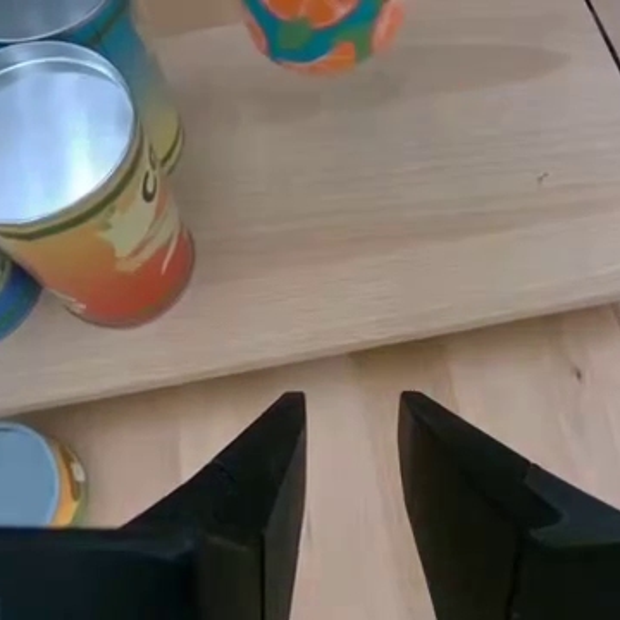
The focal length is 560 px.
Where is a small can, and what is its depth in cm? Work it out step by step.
Pixel: (38, 161)
Edge pixels: (11, 251), (132, 106)
Size in pixels = sqrt((132 - 11)^2 + (251 - 106)^2) = 189 px
True size ≈ 6.0 cm
Depth = focal length * true size / size in pixels = 560 * 6.0 / 189 = 17.8 cm
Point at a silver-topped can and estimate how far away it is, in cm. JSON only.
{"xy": [88, 24], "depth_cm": 19.0}
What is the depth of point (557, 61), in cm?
29.9
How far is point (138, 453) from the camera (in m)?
0.28
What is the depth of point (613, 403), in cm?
28.0
